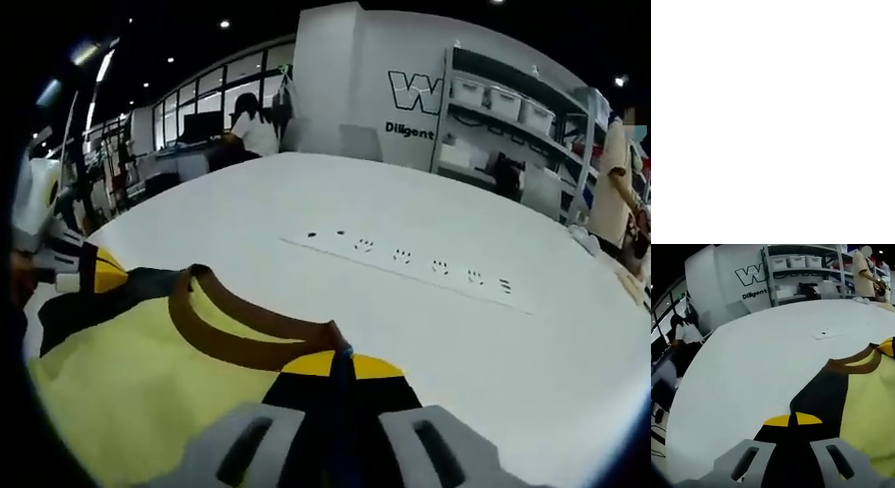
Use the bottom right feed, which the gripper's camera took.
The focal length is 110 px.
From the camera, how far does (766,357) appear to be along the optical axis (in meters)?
0.235

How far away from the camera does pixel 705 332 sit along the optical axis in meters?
1.449

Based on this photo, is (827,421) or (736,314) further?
(736,314)

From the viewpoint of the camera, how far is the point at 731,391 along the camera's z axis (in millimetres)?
185

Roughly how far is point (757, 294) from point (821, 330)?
223.7cm

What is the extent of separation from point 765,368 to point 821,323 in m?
0.247

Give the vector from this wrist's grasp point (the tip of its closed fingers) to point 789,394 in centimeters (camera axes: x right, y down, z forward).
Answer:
(0.5, -0.9, 2.6)

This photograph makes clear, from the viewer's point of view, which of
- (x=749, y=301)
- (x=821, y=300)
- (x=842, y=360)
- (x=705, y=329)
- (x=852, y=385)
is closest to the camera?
(x=852, y=385)

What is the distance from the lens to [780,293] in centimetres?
151.5

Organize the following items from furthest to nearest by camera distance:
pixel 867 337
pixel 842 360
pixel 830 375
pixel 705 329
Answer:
pixel 705 329
pixel 867 337
pixel 842 360
pixel 830 375

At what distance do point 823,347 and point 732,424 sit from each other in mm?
223

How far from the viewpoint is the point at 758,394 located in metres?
0.164

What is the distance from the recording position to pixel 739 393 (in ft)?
0.575

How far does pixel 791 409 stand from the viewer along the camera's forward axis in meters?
0.122

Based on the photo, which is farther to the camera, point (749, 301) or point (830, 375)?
point (749, 301)

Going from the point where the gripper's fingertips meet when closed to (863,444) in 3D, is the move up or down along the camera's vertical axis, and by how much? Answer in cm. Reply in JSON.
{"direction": "down", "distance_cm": 3.6}

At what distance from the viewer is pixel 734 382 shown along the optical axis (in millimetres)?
201

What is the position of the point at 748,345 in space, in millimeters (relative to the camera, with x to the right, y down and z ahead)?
(-71, -59, 304)

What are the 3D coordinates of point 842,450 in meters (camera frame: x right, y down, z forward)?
(0.040, 0.053, 0.041)

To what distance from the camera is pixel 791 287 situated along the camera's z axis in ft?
5.507

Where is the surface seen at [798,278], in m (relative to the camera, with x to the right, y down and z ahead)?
(0.485, -2.000, 1.804)

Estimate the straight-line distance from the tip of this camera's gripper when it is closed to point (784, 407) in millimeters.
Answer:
13

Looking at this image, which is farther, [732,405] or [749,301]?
[749,301]

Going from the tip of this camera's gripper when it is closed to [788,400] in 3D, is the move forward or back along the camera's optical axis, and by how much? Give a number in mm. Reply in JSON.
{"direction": "forward", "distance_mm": 19}

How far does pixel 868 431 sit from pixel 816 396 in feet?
0.278

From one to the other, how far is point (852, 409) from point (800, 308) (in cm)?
58.2

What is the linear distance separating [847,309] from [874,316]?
16.0 centimetres
